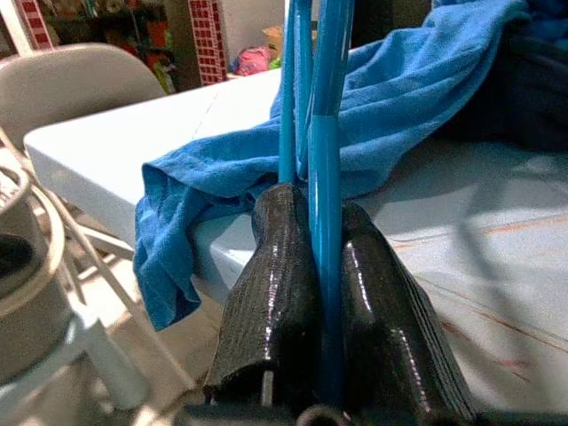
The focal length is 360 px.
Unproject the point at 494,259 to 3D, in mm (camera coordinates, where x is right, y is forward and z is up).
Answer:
(91, 154, -21)

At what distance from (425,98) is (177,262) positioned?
0.171 m

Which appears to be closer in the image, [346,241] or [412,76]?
[346,241]

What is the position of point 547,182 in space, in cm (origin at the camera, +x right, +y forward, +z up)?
(15.5, 21.0, 1.6)

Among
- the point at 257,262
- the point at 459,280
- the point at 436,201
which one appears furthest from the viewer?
the point at 436,201

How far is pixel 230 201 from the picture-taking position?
0.208m

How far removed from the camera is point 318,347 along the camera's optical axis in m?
0.061

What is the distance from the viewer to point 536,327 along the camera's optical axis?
123mm

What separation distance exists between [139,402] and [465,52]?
100.1 cm

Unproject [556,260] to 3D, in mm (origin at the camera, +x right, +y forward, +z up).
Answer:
(115, 151, -21)

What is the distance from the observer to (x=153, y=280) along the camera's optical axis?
8.10 inches

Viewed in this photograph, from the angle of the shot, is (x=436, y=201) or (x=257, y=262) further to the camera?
(x=436, y=201)

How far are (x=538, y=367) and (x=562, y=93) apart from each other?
7.26 inches

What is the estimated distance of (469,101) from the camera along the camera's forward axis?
0.820 ft

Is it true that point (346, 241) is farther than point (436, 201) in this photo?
No

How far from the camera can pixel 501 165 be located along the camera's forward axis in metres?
0.230

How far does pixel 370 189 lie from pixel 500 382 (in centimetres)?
11.6

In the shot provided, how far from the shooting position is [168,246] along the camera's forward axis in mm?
194

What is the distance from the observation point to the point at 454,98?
21.8 centimetres

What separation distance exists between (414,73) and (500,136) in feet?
0.290

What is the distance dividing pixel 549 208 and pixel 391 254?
16.7 cm

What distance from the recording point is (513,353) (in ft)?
0.382

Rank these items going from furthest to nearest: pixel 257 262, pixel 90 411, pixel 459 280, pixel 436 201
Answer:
pixel 90 411 → pixel 436 201 → pixel 459 280 → pixel 257 262
